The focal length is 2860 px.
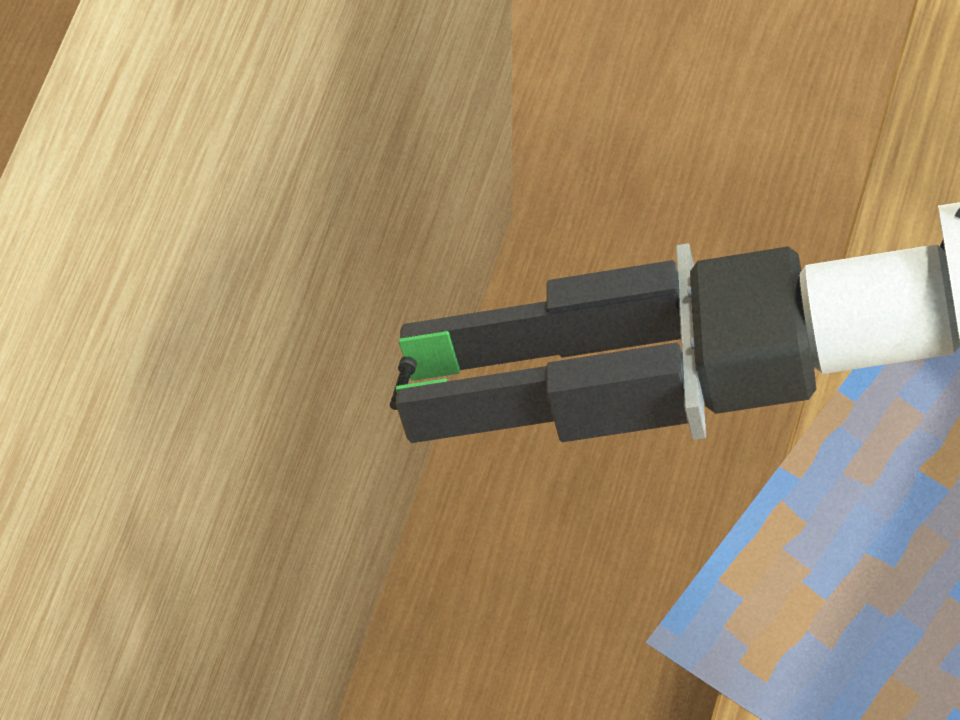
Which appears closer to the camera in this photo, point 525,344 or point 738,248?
point 525,344

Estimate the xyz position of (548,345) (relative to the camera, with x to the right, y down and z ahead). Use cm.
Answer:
(3.0, -0.6, 125.0)

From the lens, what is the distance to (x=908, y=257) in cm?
119.7

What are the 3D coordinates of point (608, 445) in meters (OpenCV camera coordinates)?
(0.102, 0.068, 2.274)

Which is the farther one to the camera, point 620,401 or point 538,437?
point 538,437

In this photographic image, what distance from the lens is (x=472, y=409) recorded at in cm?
121.8

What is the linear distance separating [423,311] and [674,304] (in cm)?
85.2

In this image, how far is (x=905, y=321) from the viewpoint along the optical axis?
3.898ft

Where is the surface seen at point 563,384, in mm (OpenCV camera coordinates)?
(35, 10, 1198)

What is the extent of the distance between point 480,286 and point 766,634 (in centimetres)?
83.2

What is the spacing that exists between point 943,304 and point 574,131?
1.246 m

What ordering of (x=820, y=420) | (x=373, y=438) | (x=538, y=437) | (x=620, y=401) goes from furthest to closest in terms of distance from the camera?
(x=538, y=437) → (x=373, y=438) → (x=820, y=420) → (x=620, y=401)

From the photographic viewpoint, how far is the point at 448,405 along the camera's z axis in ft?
3.992

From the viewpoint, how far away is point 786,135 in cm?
241.0

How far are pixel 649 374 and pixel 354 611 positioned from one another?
0.961 m

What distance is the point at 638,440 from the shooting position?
2276 mm

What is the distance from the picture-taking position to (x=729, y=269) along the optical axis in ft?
4.030

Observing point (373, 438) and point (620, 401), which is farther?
point (373, 438)

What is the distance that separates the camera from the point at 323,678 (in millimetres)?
2065

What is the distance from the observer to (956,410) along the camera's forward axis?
157.6cm

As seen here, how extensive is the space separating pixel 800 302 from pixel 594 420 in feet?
0.329

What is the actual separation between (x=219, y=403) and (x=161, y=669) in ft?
0.500

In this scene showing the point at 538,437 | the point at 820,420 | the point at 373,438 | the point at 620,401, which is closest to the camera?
the point at 620,401
